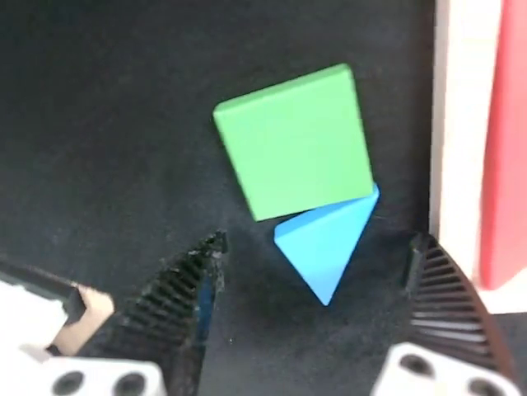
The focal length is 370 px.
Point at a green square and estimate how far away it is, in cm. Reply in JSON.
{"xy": [291, 135], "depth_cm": 9.8}
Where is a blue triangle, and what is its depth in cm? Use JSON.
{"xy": [317, 239], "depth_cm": 11.9}
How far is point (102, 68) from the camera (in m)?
0.10
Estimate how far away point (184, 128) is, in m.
0.11
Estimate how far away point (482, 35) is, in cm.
8.5
